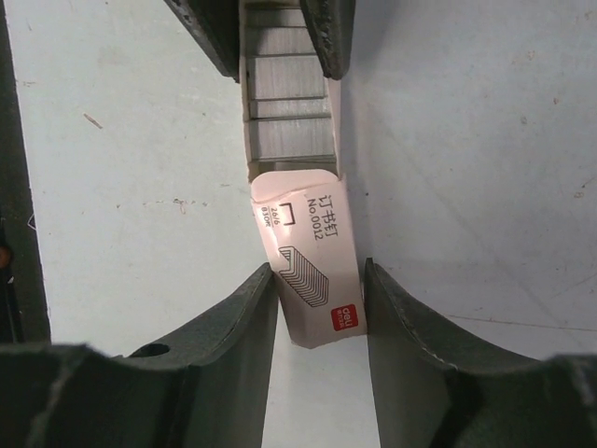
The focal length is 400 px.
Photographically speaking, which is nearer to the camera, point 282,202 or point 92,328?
point 282,202

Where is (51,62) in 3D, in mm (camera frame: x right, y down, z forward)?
(-80, -53, 135)

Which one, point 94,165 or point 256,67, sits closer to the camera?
point 256,67

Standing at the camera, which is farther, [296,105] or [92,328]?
[92,328]

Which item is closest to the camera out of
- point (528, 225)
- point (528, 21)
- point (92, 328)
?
point (528, 21)

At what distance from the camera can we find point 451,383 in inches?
1.83

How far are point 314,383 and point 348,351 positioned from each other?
0.88 inches

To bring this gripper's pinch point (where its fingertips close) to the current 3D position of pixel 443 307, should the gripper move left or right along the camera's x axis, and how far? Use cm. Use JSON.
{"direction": "right", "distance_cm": 4.8}

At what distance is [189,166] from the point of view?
0.143 meters

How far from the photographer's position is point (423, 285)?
0.493 ft

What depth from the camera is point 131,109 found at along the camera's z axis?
0.451 feet

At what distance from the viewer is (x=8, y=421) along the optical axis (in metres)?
0.032

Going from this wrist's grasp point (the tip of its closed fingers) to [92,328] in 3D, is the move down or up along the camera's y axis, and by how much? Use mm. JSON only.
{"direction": "down", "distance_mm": 27}

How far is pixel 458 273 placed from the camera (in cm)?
14.7

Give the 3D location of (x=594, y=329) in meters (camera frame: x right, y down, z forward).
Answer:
(0.117, 0.041, 0.150)

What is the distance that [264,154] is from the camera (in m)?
0.123

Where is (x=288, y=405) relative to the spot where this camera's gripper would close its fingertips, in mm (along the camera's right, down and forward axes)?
(-12, 64, 30)

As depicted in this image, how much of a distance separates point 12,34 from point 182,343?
121 millimetres

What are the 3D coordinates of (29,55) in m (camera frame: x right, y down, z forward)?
(-0.087, -0.054, 0.135)

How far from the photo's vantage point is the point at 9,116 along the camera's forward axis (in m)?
0.161

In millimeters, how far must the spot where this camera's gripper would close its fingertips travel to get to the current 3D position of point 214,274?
42

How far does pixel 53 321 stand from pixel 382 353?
0.145m

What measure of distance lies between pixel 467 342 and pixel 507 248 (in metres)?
0.081

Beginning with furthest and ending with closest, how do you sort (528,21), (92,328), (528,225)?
(92,328), (528,225), (528,21)

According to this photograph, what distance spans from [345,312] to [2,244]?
153 mm

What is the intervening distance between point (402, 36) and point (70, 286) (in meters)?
0.155

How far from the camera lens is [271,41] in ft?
0.386
